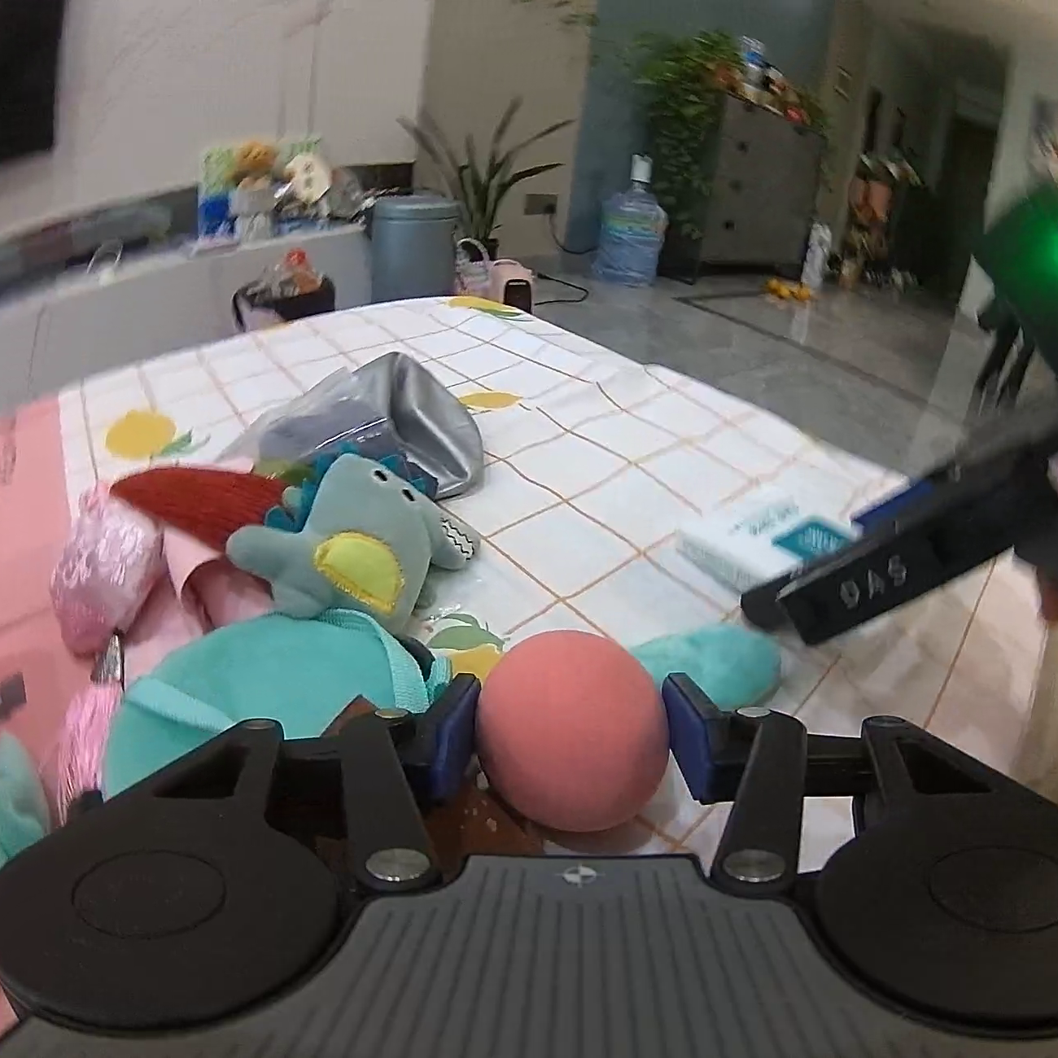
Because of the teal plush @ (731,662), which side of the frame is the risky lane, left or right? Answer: right
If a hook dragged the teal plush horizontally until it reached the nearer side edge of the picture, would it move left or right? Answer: right
